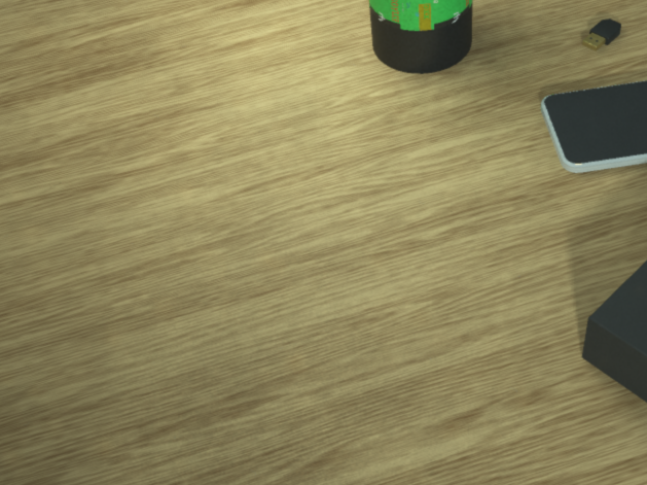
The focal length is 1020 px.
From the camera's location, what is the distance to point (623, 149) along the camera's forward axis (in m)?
0.668

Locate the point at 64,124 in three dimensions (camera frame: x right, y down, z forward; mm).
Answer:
(-190, -87, 752)

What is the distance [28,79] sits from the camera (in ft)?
2.589

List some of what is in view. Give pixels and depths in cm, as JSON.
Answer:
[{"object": "plug", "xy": [602, 34], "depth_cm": 74.8}]

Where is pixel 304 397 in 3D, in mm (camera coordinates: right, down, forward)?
(-10, 88, 580)

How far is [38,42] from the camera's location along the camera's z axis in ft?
2.686

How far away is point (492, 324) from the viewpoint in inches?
23.59

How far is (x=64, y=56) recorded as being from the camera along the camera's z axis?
804mm

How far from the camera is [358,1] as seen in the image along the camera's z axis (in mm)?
814

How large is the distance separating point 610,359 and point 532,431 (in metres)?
0.059

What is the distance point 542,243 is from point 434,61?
17.9 centimetres

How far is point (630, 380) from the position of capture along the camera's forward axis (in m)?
0.554

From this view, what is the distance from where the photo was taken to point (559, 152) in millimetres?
675
